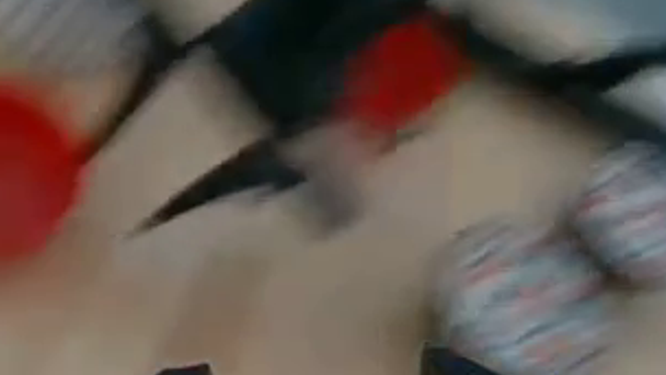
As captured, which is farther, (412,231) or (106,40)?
(412,231)

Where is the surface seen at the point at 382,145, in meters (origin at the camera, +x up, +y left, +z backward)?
(0.033, -0.038, -0.595)

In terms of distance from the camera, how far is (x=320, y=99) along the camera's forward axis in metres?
0.319

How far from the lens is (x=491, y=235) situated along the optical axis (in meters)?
0.521

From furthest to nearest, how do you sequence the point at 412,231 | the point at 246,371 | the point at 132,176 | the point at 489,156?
the point at 489,156 → the point at 412,231 → the point at 132,176 → the point at 246,371

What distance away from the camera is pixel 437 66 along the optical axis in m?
0.621

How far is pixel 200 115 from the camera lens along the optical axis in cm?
53.3

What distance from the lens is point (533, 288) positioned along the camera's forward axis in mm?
504

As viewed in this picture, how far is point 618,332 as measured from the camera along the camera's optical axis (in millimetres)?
577

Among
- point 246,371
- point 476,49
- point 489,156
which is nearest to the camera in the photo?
point 246,371

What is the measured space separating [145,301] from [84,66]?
7.23 inches

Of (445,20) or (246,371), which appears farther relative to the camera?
(445,20)

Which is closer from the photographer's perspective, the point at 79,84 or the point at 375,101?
the point at 79,84

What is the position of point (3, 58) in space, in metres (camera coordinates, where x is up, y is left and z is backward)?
(0.093, 0.235, -0.489)

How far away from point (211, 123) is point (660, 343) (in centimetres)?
39.5

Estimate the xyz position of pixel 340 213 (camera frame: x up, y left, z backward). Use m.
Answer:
(-0.014, -0.003, -0.378)

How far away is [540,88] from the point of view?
0.731 meters

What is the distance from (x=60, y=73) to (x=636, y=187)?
0.466 meters

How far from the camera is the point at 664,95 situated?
79.9 centimetres

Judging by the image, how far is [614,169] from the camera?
617 mm

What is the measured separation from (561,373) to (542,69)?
361 mm

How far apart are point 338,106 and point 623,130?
1.637 ft

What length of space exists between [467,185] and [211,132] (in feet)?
0.723
